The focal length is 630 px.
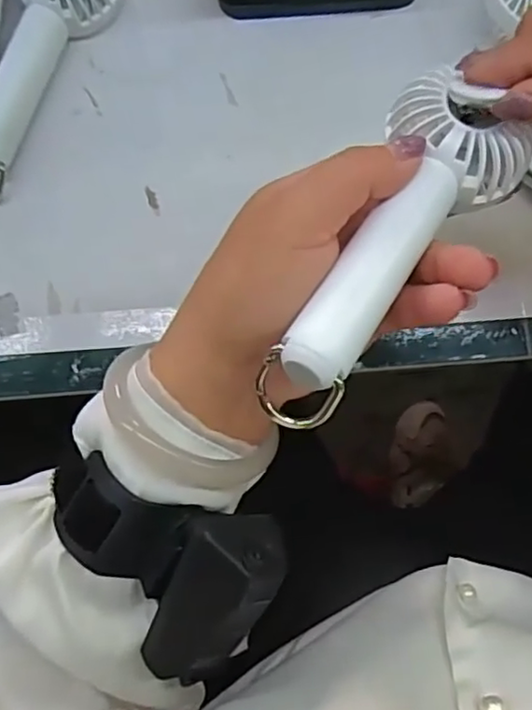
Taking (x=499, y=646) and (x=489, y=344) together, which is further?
(x=489, y=344)

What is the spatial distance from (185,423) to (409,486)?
0.632 m

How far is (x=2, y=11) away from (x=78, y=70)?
0.048m

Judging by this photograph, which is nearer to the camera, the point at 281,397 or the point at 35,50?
the point at 281,397

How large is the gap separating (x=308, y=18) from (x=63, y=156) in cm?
16.5

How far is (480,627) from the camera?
258mm

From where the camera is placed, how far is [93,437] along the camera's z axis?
9.40 inches

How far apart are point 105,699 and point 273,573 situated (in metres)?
0.097

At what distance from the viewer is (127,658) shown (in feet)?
0.791

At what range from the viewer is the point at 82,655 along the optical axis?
0.236m

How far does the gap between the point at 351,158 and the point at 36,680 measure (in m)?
0.224

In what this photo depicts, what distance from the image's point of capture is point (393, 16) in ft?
1.189

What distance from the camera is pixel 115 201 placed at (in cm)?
35.9

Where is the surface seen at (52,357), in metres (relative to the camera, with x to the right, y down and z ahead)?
(-0.118, 0.001, 0.355)

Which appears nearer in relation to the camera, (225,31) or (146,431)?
(146,431)

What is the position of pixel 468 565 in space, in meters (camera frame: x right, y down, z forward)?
(0.104, 0.109, 0.319)

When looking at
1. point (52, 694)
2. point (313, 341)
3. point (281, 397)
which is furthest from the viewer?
point (52, 694)

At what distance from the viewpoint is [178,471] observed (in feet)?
0.745

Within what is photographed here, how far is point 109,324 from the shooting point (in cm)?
35.0

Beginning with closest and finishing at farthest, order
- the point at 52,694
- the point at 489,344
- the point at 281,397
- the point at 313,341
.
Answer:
the point at 313,341 → the point at 281,397 → the point at 52,694 → the point at 489,344

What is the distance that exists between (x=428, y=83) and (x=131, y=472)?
18.2cm

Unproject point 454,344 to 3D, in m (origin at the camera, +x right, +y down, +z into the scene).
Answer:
(0.103, -0.006, 0.336)

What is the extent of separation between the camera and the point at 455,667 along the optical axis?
243 mm
